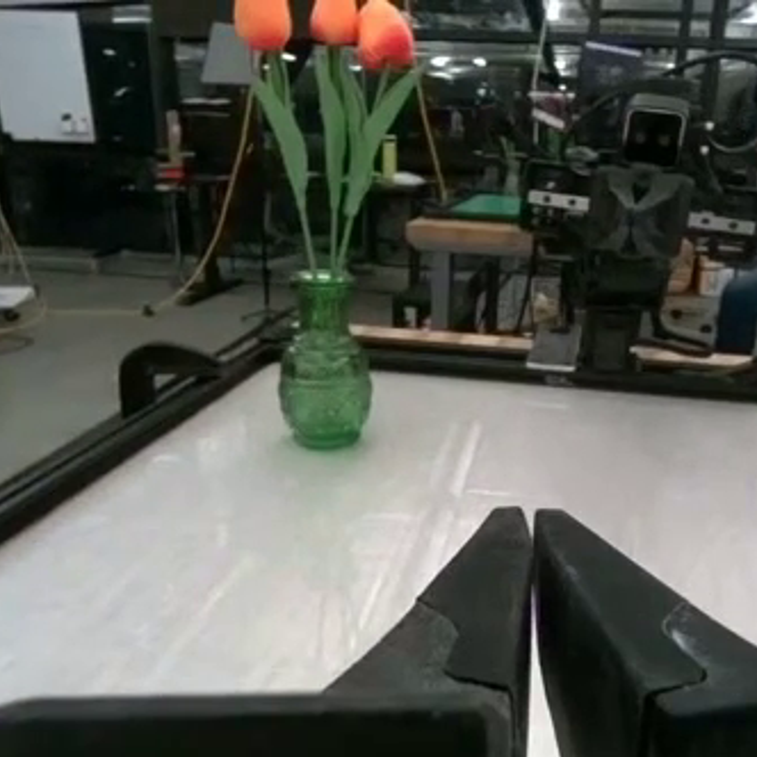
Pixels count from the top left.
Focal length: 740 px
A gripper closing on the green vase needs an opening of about 7 centimetres.
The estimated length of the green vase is 14 centimetres.
